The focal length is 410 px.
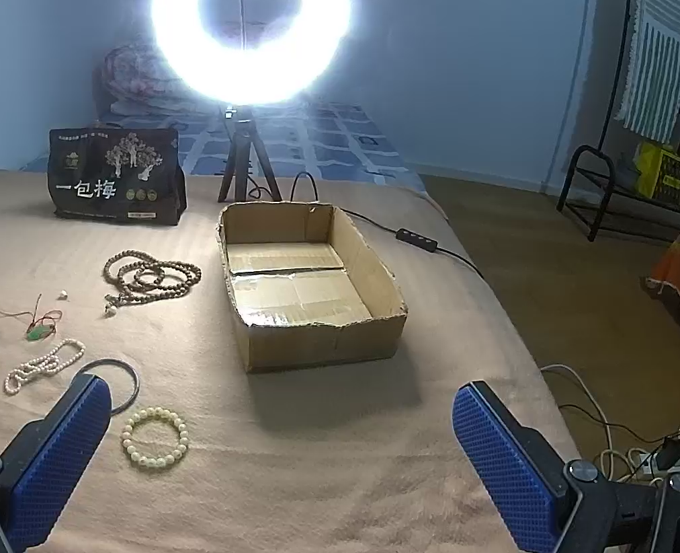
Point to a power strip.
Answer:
[647, 467]

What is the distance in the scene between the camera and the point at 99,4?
1.000 m

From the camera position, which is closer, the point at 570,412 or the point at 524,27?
the point at 570,412

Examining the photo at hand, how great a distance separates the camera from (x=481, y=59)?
173.8 centimetres

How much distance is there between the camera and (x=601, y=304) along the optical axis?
1273 millimetres

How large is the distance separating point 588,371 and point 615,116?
4.309ft

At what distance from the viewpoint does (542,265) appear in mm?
1441

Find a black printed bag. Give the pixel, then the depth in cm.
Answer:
(117,183), 57.7 cm

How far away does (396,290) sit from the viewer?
0.446m

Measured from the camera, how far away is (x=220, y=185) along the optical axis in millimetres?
771

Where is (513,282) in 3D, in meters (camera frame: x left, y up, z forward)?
(-0.589, -0.024, 1.312)

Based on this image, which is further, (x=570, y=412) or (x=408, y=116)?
(x=408, y=116)

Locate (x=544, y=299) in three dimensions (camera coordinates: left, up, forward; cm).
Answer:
(-68.0, -8.1, 124.9)

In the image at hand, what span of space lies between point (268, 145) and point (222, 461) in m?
0.911

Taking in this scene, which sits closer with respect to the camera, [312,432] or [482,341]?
[312,432]

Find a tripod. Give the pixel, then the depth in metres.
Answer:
(242, 146), 0.597 metres

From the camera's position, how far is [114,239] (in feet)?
1.817

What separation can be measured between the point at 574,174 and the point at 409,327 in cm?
211.4

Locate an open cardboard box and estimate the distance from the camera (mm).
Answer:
(309, 281), 538 mm

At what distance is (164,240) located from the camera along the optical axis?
57.3 cm

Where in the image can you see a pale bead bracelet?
[154,439]

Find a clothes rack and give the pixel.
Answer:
(678,72)

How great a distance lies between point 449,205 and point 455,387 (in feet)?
4.812
